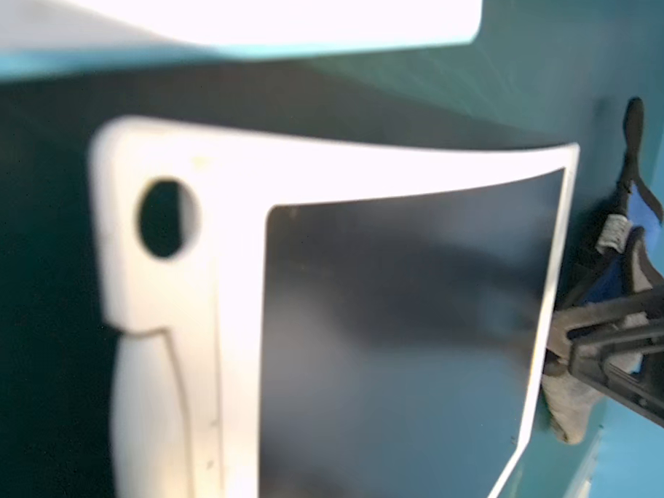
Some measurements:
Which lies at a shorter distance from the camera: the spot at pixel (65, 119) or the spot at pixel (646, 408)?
the spot at pixel (65, 119)
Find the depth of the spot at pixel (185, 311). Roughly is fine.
around 3 inches
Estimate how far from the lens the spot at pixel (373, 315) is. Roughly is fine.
around 4 inches
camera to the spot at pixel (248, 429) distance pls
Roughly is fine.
around 3 inches
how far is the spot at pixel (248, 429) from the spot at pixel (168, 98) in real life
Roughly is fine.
around 2 inches
